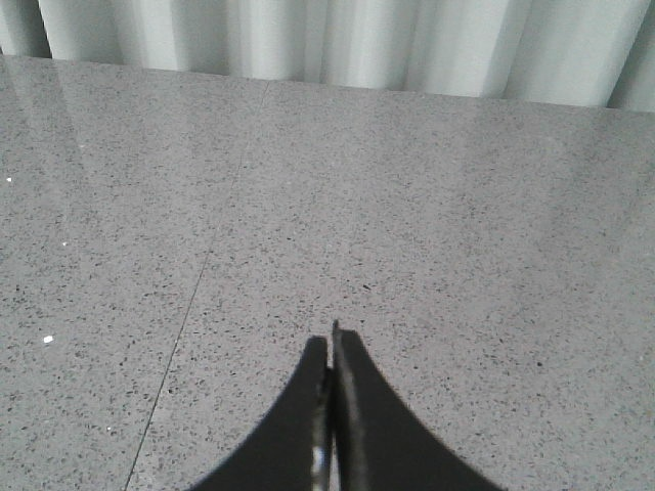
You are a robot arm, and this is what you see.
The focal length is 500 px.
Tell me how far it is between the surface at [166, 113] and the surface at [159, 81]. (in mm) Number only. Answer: 85
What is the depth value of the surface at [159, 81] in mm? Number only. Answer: 620
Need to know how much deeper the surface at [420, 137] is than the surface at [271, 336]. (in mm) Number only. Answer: 226
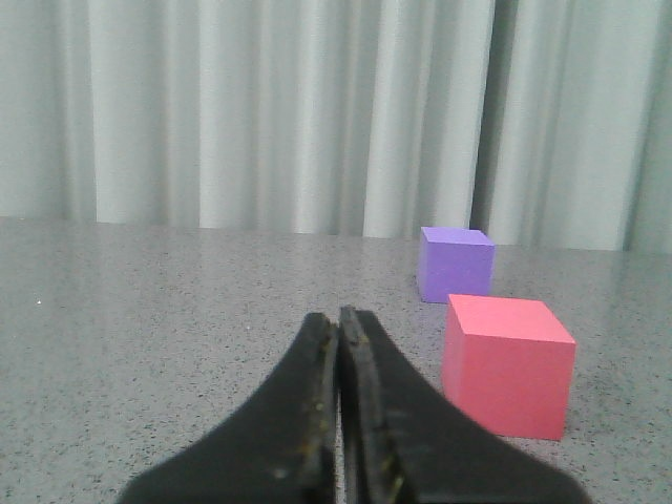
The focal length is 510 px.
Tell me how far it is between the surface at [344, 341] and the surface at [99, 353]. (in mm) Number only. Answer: 317
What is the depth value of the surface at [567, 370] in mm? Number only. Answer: 283
